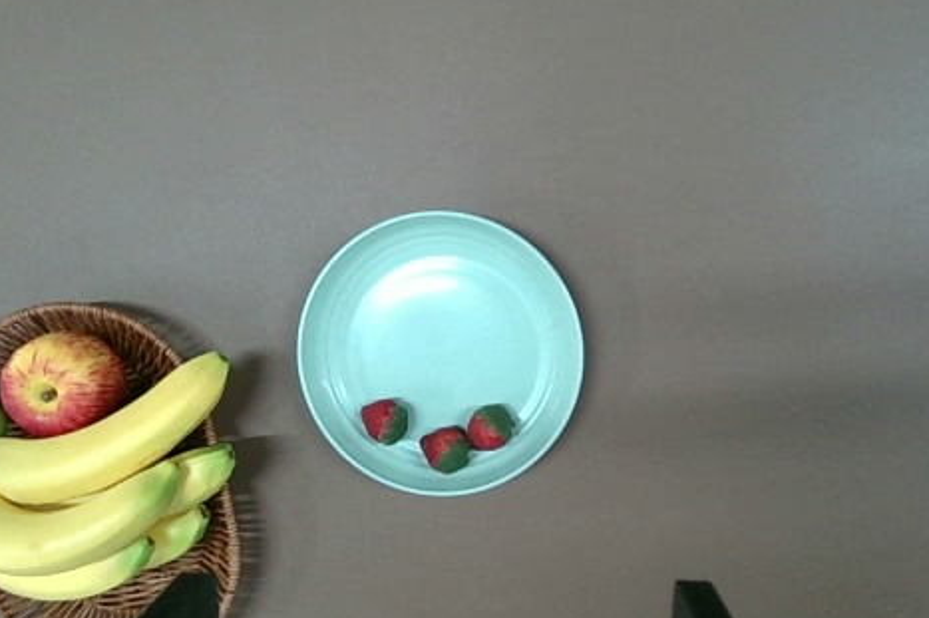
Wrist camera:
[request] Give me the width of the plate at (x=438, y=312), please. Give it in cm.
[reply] Around 19.7 cm, I'd say.
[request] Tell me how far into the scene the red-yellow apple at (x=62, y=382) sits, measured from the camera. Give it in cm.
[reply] Its depth is about 50.6 cm.
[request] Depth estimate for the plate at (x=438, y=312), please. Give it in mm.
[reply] Looks like 548 mm.
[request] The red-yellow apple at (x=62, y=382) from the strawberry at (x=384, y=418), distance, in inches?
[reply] I'd say 8.4 in.
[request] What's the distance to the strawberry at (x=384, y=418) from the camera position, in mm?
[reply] Roughly 539 mm from the viewpoint.
